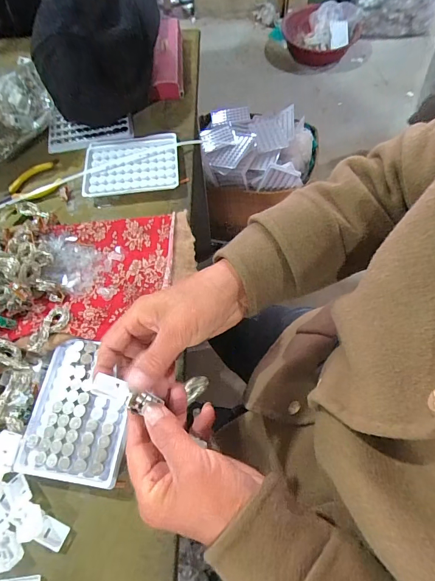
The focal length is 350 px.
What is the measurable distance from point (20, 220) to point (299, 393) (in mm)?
412

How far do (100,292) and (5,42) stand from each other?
54.9cm

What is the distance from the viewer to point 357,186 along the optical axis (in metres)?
0.306

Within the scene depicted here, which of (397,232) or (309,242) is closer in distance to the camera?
(397,232)

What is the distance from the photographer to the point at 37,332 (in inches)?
14.09

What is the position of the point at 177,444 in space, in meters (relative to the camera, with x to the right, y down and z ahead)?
(-0.028, 0.108, 0.239)

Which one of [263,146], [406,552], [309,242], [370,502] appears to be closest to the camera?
[406,552]

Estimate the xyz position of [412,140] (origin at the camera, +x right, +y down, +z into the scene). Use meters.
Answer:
(0.162, -0.125, 0.289)

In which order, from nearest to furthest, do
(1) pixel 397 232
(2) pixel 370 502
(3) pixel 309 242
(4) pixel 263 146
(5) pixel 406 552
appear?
(5) pixel 406 552 → (2) pixel 370 502 → (1) pixel 397 232 → (3) pixel 309 242 → (4) pixel 263 146

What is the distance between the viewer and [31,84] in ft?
1.715

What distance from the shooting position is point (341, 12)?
1.597 meters

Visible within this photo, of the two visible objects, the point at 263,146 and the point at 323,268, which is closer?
the point at 323,268

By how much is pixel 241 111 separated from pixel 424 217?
1031 mm

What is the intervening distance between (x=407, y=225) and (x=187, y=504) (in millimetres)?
226

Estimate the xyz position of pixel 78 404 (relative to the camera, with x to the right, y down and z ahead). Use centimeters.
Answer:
(-13.4, 11.0, 33.1)

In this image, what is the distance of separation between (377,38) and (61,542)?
214.4cm

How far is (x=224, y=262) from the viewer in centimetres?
28.4

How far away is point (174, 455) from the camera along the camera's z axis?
0.777ft

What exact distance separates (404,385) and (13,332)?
1.192ft

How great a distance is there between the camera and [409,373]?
0.188m

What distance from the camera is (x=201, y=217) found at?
1.074 meters

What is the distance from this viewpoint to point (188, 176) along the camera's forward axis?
480 mm

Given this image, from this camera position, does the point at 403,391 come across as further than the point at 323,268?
No
